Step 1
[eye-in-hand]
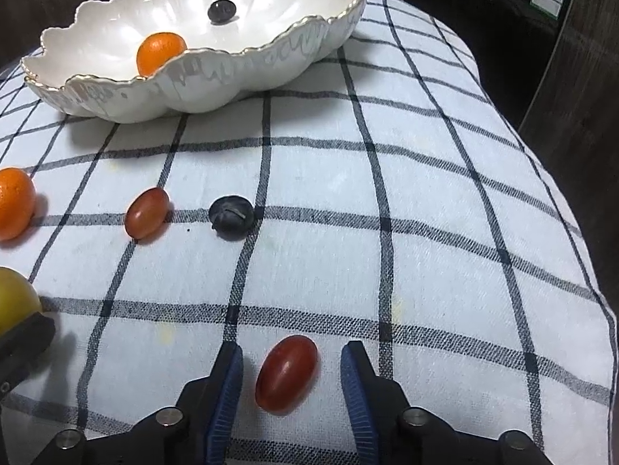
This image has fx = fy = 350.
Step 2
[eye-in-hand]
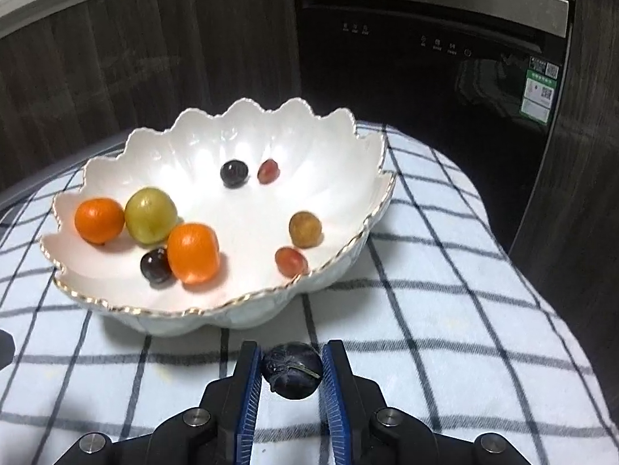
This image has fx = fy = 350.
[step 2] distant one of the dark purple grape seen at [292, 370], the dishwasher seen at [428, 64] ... dishwasher
